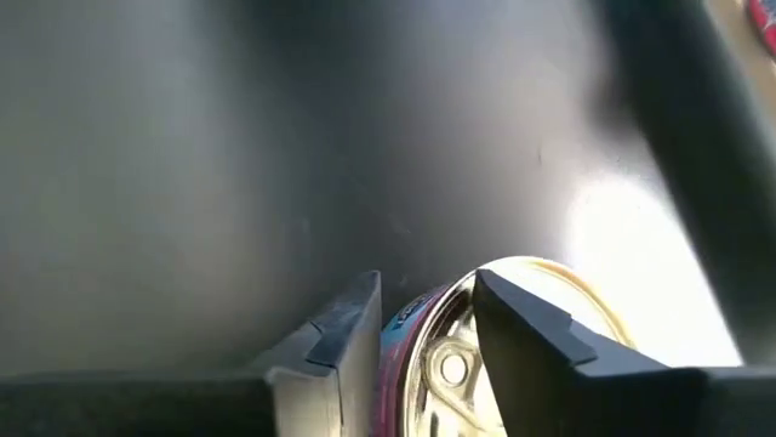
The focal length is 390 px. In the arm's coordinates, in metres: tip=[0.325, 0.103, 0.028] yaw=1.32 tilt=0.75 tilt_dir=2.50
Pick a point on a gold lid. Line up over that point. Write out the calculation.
Gold lid: pixel (448, 362)
Spot straight below the gripper: (432, 286)
Offset right in the image ~ 0.004 m
Offset up in the image ~ -0.020 m
Image right, in the arm's axes = (cos(yaw), sin(yaw)) = (cos(1.32), sin(1.32)) = (0.248, 0.969)
Image up, in the arm's axes = (-sin(yaw), cos(yaw)) = (-0.969, 0.248)
Move = offset right * image right + offset up * image up = 0.004 * (0.248, 0.969) + (-0.020) * (-0.969, 0.248) = (0.020, -0.001) m
Goal = tip + move = (0.325, 0.103) + (0.020, -0.001) = (0.345, 0.102) m
Distance to move = sqrt(0.020**2 + (-0.001)**2) = 0.02002 m
Lined up before the move (within 0.02 m)? 0.02002 >= 0.02, so no
